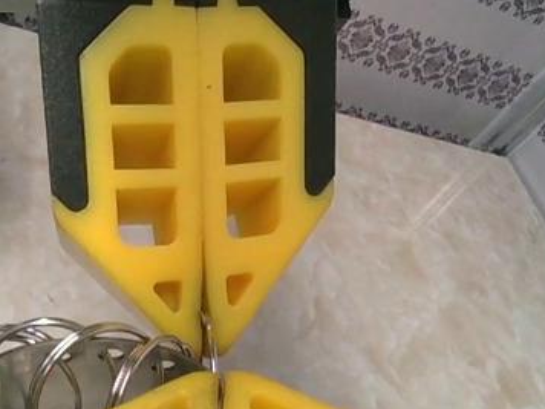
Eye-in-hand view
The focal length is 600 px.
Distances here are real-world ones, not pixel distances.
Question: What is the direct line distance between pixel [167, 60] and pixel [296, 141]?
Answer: 1.1 inches

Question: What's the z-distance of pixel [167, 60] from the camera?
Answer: 4.0 inches

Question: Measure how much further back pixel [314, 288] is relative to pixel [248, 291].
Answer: 17.1 inches

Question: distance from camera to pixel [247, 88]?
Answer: 4.5 inches

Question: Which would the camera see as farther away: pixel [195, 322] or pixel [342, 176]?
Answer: pixel [342, 176]

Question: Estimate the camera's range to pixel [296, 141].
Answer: 4.3 inches

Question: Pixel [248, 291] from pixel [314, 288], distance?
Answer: 17.3 inches

